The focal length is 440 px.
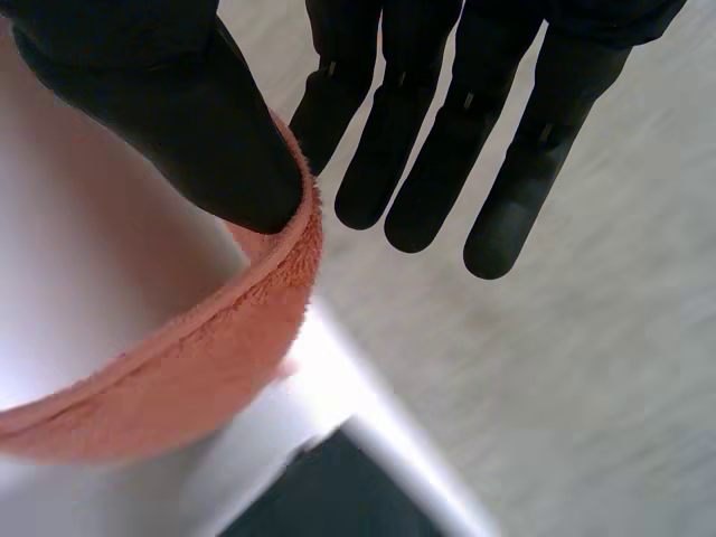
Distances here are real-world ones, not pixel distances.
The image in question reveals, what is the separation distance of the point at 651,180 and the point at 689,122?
68 mm

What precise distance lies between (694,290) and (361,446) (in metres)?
0.403

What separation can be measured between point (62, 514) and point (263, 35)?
58.8cm

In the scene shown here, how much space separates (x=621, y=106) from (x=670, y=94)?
0.047 meters

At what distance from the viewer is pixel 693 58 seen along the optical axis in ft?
1.502

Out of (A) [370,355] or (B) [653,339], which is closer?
(B) [653,339]

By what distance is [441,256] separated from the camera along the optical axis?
0.548 meters

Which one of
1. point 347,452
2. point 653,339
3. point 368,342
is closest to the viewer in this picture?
point 347,452

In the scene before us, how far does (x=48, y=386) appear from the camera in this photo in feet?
0.778

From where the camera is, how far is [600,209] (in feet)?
1.615

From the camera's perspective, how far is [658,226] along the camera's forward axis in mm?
476

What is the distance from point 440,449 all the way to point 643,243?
34.3 cm

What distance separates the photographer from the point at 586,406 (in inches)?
20.00

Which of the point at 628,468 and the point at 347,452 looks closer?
the point at 347,452

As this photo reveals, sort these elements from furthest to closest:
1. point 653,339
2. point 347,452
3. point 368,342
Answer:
1. point 368,342
2. point 653,339
3. point 347,452

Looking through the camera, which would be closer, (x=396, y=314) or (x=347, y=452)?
(x=347, y=452)

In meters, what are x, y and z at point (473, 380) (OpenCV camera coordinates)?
(0.148, 0.144, 0.545)

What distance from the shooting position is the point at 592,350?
503mm

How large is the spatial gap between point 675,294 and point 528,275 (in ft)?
0.497

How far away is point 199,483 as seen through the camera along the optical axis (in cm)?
27.0

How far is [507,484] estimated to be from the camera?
0.540 meters

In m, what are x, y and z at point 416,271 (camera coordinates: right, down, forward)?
(0.079, 0.008, 0.559)

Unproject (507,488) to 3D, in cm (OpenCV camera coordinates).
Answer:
(18.9, 27.6, 54.0)
